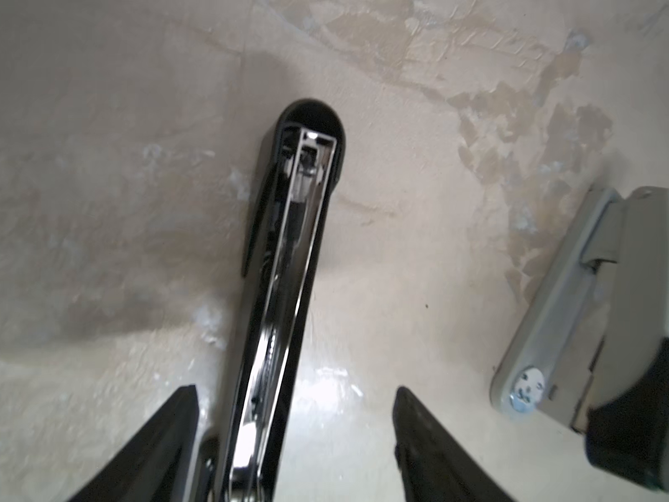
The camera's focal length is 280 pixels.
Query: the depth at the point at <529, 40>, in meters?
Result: 0.169m
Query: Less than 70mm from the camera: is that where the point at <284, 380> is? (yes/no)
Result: no
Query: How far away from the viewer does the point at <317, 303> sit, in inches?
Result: 5.4in
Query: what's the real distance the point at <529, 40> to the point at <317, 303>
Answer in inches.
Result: 7.0in
